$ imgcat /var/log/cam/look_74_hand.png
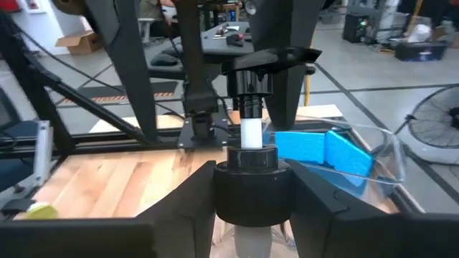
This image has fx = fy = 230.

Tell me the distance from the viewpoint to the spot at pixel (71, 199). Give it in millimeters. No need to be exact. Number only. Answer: 478
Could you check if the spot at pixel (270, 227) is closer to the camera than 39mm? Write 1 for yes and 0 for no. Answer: 0
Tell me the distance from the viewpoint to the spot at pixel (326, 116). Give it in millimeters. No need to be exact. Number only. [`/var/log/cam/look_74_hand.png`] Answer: 671
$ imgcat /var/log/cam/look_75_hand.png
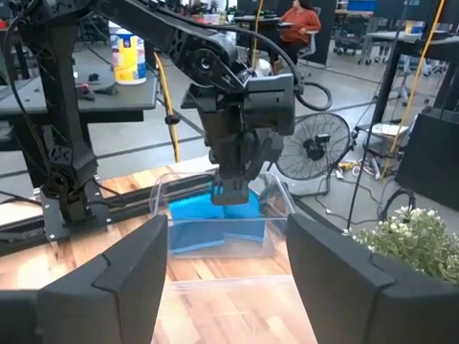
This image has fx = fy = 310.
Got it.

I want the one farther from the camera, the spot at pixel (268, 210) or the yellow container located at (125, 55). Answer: yellow container located at (125, 55)
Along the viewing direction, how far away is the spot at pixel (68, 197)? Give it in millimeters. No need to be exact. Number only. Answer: 552
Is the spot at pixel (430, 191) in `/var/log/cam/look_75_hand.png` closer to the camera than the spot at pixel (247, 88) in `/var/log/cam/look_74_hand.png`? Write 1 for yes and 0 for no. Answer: 0
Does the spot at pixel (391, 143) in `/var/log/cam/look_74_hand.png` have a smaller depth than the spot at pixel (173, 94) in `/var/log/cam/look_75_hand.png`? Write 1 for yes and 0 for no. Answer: 1
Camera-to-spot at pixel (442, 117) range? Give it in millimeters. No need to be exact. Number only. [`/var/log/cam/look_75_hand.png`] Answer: 2145
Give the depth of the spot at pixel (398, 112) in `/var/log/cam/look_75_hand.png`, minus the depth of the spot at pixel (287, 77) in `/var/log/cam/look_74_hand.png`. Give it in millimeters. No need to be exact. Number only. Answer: 3497
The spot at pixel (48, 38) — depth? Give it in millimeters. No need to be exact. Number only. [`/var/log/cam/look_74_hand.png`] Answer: 4732
